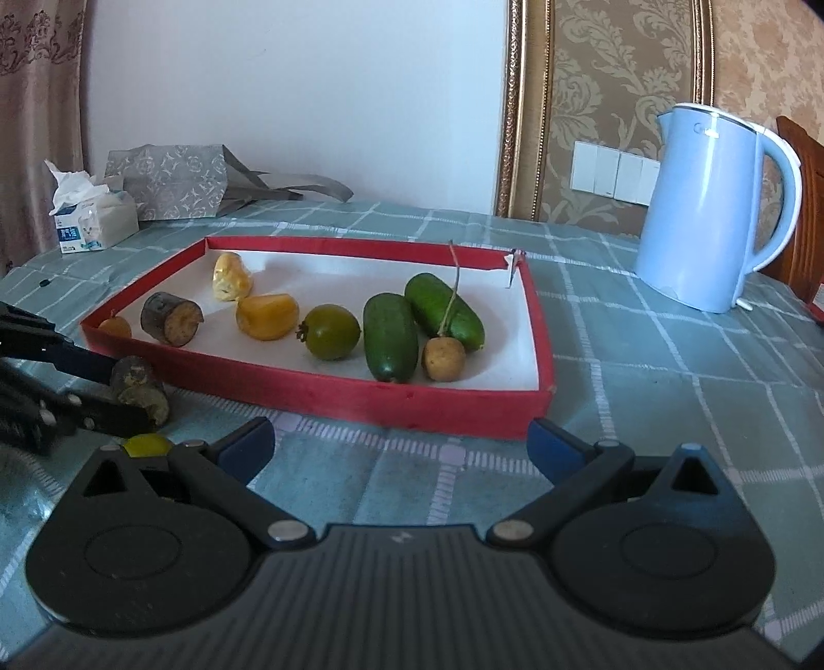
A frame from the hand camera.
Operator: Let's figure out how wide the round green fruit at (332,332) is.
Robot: 3.6 centimeters.
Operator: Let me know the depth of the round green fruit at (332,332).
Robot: 22.9 centimeters.
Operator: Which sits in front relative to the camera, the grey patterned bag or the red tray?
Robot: The red tray.
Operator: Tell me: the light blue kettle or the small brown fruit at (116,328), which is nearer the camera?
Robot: The small brown fruit.
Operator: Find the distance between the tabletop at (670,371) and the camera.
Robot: 24.4 centimeters.
